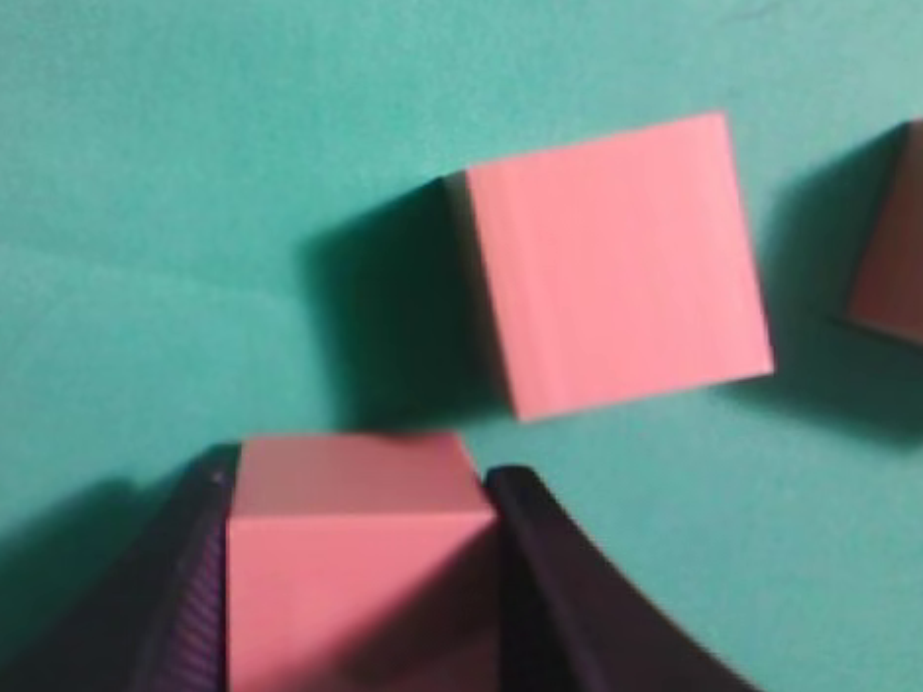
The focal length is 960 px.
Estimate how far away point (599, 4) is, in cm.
13.8
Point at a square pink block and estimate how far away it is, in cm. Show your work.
Location: (615, 264)
Opposite edges: (481, 298), (750, 241)
Apparent span = √((750 − 481)² + (298 − 241)²) = 275 px
Physical span ≈ 3.1 cm
Depth = focal length × physical span / apparent span = 960 × 3.1 / 275 = 10.8 cm
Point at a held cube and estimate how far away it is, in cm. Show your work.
Location: (356, 578)
Opposite edges: (226, 593), (497, 593)
Apparent span = 497 − 226 = 271 px
Physical span ≈ 2.9 cm
Depth = focal length × physical span / apparent span = 960 × 2.9 / 271 = 10.3 cm
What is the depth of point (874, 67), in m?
0.139
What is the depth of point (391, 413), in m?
0.142
